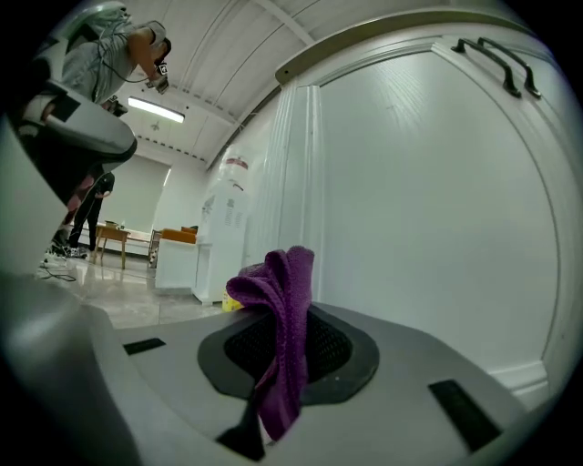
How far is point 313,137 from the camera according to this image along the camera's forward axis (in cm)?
82.5

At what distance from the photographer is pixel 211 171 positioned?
313.5 centimetres

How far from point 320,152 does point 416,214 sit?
651 mm

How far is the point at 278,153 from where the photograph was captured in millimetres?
1054

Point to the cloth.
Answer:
(285, 309)

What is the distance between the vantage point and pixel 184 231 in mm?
1342

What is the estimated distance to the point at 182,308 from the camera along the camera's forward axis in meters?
0.617

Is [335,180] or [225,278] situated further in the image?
[225,278]

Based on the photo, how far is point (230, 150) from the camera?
1.029m

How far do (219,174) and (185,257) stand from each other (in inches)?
27.81

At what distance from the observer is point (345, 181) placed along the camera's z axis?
1.870 feet

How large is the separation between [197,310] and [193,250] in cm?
47.7

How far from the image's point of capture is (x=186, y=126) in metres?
2.028

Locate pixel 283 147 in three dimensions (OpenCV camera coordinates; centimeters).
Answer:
(-8.2, -70.4, 102.2)

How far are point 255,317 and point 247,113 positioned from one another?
2822 millimetres

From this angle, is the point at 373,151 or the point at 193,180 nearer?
the point at 373,151

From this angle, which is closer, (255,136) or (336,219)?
(336,219)

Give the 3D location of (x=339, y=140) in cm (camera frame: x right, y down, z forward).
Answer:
(25.5, -52.3, 66.8)

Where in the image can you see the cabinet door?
(428, 199)
